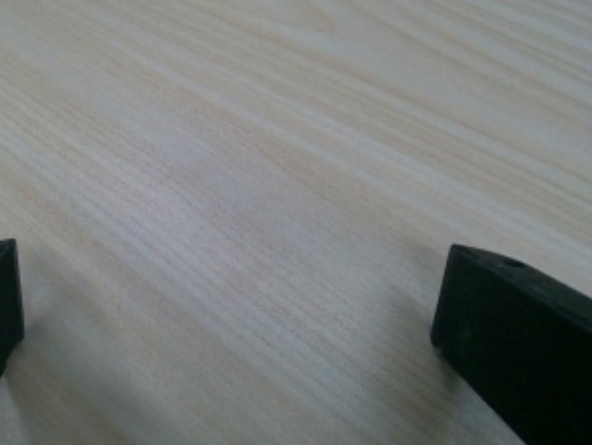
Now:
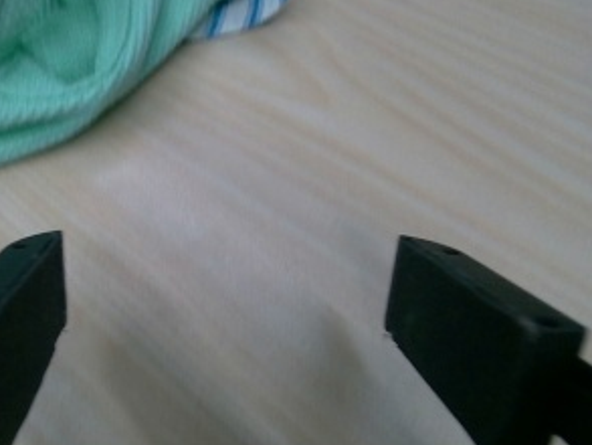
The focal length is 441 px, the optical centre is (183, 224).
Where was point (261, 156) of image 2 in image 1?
[269, 79]
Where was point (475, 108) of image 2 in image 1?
[486, 31]
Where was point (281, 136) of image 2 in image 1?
[289, 60]
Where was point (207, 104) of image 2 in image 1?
[209, 32]
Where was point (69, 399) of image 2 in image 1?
[73, 321]
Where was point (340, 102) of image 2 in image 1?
[347, 28]
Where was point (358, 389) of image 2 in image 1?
[389, 300]
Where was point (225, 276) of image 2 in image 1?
[238, 193]
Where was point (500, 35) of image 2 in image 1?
out of view
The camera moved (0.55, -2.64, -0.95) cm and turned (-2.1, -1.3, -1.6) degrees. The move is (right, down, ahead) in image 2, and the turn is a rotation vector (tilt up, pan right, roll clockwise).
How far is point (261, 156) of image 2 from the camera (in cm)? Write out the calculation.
In image 1: (269, 79)
Lens distortion: small
With the camera's turn undone = (269, 79) rotated by (2.1, 1.3, 1.6) degrees = (285, 63)
Disparity in y = 63 - 156 = -93 px
Pixels from centre = 63 - 224 = -161 px
Depth = (focal length * move down - pixels from centre * move ahead) / disparity = (441 * (-2.64) - (-161) * (-0.95)) / (-93) = (-1164.24 - 152.95) / (-93) = -1317.19 / (-93) = 14.2 cm
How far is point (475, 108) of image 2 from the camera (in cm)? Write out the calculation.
In image 1: (486, 31)
Lens distortion: small
With the camera's turn undone = (486, 31) rotated by (2.1, 1.3, 1.6) degrees = (512, 17)
Disparity in y = 17 - 108 = -91 px
Pixels from centre = 17 - 224 = -207 px
Depth = (focal length * move down - pixels from centre * move ahead) / disparity = (441 * (-2.64) - (-207) * (-0.95)) / (-91) = (-1164.24 - 196.65) / (-91) = -1360.89 / (-91) = 15.0 cm
